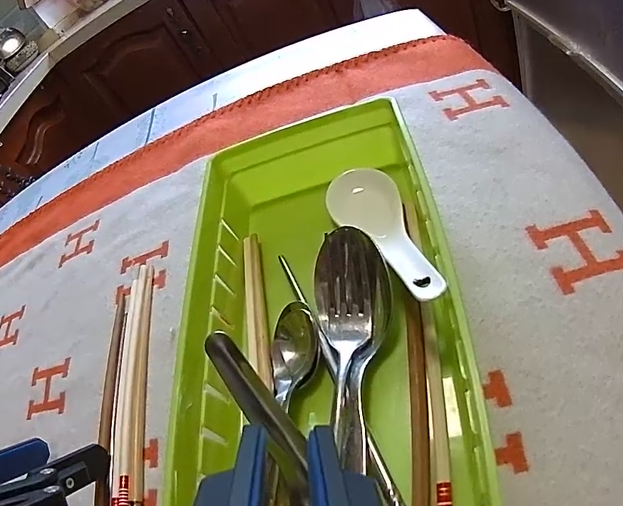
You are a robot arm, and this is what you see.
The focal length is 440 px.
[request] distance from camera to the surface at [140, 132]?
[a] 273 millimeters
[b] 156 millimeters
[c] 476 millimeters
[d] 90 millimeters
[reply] c
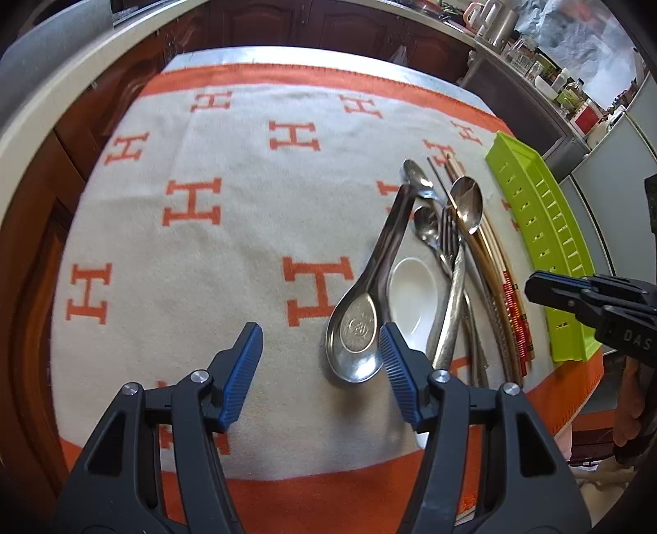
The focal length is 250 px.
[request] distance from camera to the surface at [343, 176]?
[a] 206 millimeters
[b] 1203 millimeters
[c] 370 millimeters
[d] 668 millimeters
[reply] a
